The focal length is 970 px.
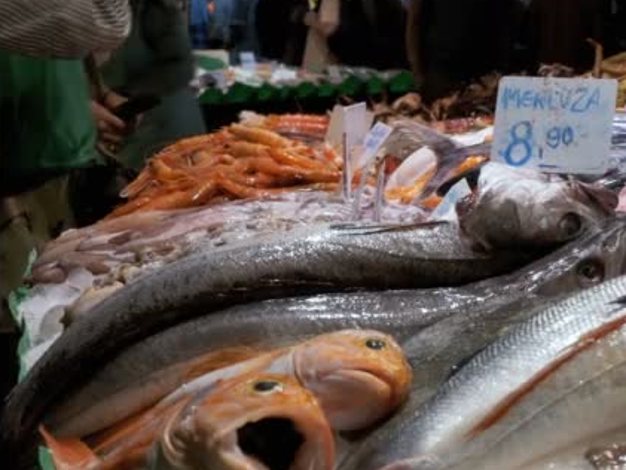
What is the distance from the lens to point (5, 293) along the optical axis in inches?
143

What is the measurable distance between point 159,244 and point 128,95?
2586mm

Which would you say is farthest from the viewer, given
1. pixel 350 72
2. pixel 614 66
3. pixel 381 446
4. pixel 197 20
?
pixel 197 20

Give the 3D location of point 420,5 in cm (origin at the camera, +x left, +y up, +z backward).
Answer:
(-69, 148, -625)

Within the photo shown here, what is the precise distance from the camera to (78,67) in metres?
3.63

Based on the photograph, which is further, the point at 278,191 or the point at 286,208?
the point at 278,191

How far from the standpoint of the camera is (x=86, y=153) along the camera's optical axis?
3.63 m

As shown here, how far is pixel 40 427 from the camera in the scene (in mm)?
1534

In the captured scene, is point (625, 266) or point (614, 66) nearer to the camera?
point (625, 266)

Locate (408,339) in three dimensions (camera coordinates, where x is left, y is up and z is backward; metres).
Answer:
(-0.14, -0.15, -1.38)

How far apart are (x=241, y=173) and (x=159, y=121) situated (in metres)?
1.94

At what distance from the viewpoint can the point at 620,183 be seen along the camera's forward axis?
2327 mm

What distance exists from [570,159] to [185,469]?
4.19 feet

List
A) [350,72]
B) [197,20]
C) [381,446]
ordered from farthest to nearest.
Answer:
1. [197,20]
2. [350,72]
3. [381,446]

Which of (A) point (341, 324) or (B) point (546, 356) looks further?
(A) point (341, 324)

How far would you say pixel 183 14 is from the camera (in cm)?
524

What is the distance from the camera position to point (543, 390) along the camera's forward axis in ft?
3.49

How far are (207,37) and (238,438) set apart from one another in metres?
10.5

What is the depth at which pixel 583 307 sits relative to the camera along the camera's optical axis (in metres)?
1.21

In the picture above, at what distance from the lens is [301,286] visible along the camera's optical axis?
62.4 inches

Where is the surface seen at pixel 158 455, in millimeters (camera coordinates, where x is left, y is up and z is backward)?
(174, -249, -1089)

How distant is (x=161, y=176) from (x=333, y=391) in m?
2.40

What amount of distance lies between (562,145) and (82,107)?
2120 mm
